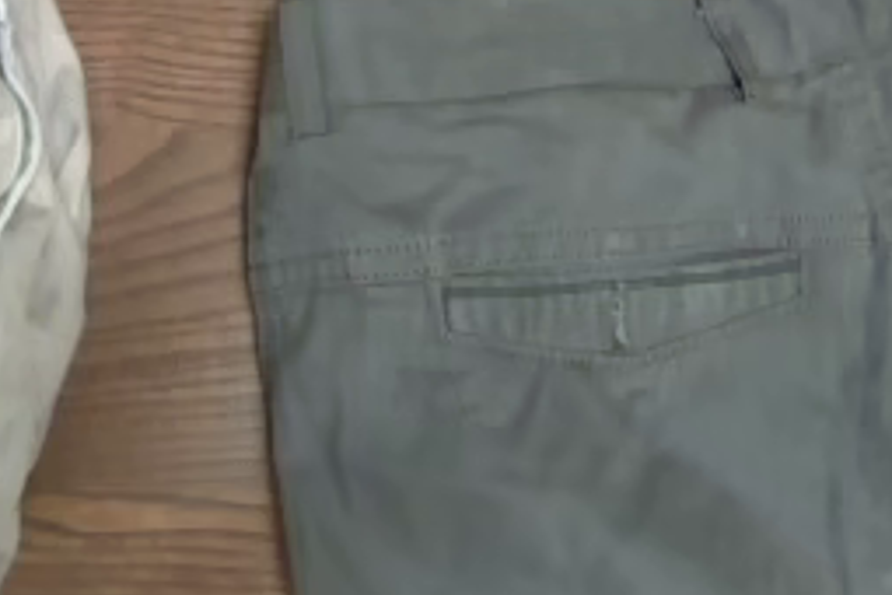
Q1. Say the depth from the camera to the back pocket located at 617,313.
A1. 39.4 centimetres.

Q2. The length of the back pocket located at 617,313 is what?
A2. 12.8 centimetres.

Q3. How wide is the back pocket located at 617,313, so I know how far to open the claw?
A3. 3.3 centimetres.

